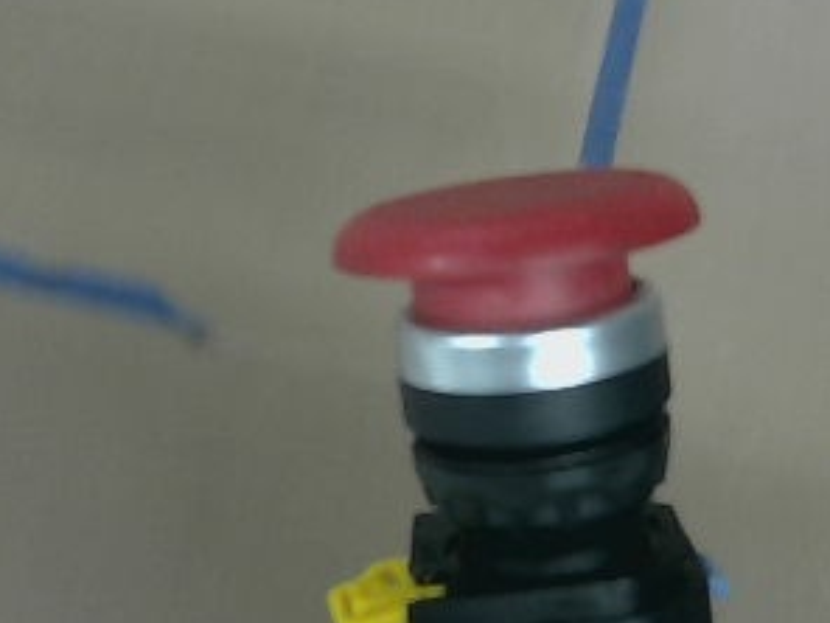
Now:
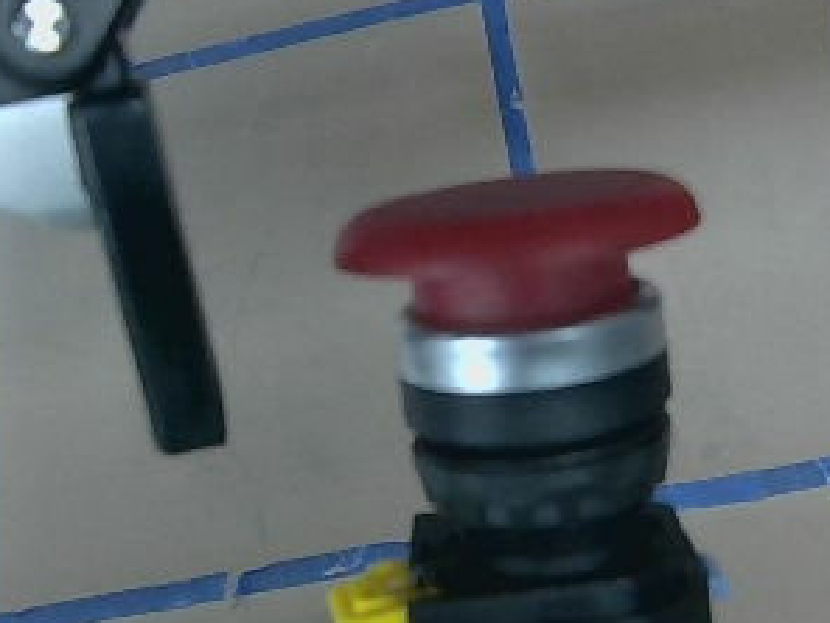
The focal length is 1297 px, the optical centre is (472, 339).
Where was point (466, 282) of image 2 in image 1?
moved
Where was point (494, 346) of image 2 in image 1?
moved
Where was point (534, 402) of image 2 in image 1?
moved
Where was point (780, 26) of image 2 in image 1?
out of view
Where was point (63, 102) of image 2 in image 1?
moved
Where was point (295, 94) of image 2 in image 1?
out of view
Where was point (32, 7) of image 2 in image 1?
moved
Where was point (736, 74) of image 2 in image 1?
out of view
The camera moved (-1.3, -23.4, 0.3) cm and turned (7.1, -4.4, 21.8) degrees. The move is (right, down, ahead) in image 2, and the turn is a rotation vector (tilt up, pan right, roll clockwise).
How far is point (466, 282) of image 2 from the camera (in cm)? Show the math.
Same point in image 1: it moved, so can't triangulate
Depth ≈ 12.9 cm
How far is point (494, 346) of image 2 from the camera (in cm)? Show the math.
Same point in image 1: it moved, so can't triangulate
Depth ≈ 12.7 cm
